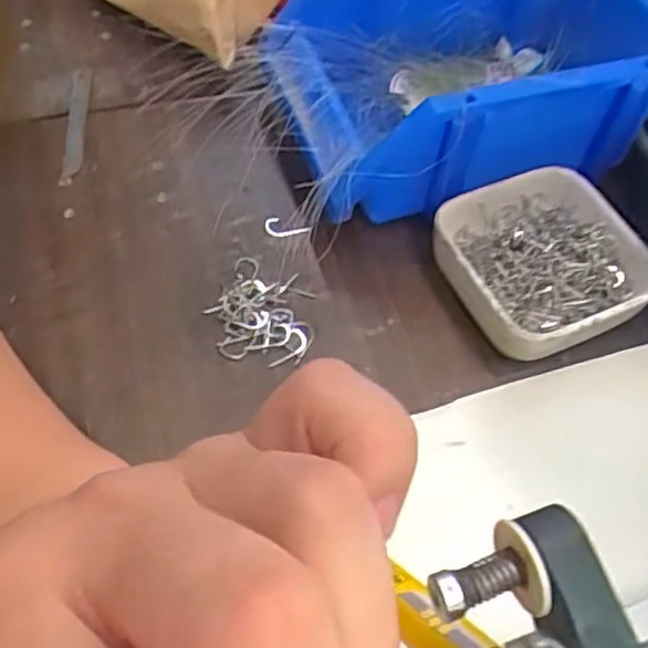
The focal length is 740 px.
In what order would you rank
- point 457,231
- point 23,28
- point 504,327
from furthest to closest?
point 23,28 > point 457,231 > point 504,327

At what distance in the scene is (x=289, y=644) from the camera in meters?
0.100

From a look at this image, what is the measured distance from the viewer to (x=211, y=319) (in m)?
0.326

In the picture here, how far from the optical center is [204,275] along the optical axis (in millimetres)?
338

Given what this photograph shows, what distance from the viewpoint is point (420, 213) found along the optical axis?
35.9cm

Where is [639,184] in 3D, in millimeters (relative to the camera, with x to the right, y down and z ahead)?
(169, -75, 386)

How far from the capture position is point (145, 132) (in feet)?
1.230

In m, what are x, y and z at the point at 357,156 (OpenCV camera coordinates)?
(0.015, -0.074, 0.322)

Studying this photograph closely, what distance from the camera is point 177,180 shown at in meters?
0.363

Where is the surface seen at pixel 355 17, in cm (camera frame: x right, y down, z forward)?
(1.7, -16.1, 38.4)

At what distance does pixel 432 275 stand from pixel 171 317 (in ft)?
0.392

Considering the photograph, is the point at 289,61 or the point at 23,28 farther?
the point at 23,28

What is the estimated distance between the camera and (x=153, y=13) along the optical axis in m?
0.415

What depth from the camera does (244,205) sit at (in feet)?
1.194

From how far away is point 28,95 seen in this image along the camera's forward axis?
0.409 meters

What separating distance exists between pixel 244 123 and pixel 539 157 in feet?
0.454

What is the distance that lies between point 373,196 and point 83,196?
142 millimetres

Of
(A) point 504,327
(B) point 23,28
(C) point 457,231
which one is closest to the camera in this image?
(A) point 504,327

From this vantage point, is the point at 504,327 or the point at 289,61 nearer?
the point at 504,327

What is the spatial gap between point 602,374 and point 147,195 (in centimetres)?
23.0

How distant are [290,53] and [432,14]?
3.45 inches

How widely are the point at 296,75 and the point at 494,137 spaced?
10.1 cm

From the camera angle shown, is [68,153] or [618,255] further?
[68,153]
